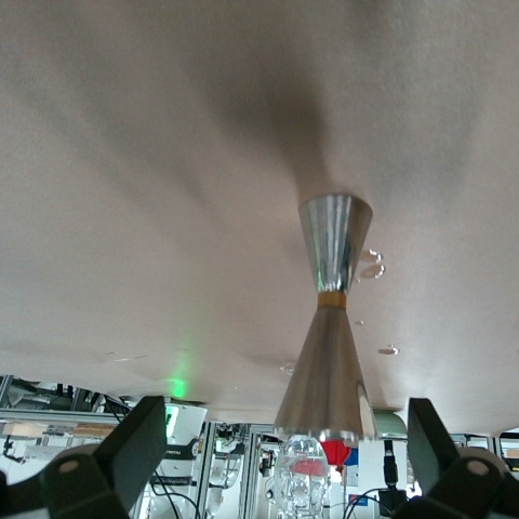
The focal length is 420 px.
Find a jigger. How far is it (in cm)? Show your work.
Position in the image: (331, 315)
Edges: (323, 439), (352, 195)
Span in the image = sqrt((352 - 323)**2 + (439 - 195)**2) = 246 px
True span ~ 11.7 cm
Depth = focal length * true span / span in the image = 420 * 11.7 / 246 = 20.0 cm
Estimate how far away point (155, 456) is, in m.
0.141
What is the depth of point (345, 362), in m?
0.187
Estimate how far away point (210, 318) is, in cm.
42.3
